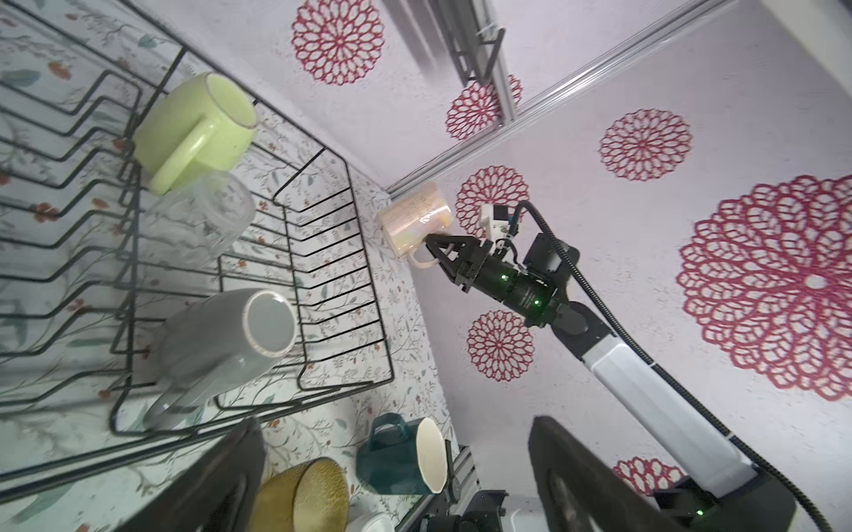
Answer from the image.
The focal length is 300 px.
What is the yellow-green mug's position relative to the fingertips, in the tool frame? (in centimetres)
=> Left by 18.8 cm, then up by 6.3 cm, then forward by 22.3 cm.
